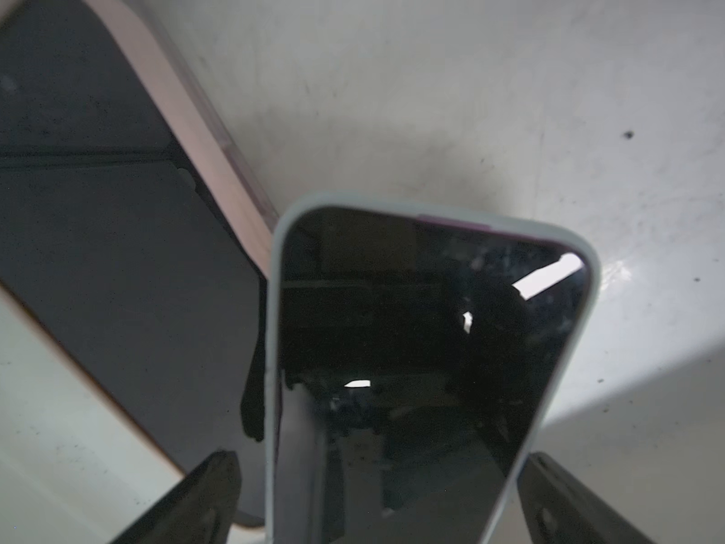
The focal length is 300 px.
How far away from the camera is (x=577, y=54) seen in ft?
0.247

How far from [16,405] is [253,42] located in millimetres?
159

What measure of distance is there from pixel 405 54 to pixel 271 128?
0.039 m

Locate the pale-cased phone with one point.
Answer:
(417, 352)

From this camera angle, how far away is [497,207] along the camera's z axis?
88mm

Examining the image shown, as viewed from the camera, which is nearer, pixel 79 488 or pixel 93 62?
pixel 93 62

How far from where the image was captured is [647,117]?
78 millimetres

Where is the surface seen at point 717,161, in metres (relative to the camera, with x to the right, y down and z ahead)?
(0.093, -0.027, 0.080)

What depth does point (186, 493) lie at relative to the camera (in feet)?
0.230

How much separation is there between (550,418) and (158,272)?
14.3 cm

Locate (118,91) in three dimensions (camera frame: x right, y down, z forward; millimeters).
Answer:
(-61, -42, 80)

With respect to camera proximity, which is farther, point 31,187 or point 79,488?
point 79,488

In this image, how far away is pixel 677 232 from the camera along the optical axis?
8.6 centimetres

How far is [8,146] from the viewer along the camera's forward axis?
83 millimetres

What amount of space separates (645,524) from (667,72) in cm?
13.6

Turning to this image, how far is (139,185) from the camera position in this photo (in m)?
0.088

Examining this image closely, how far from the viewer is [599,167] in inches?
3.24
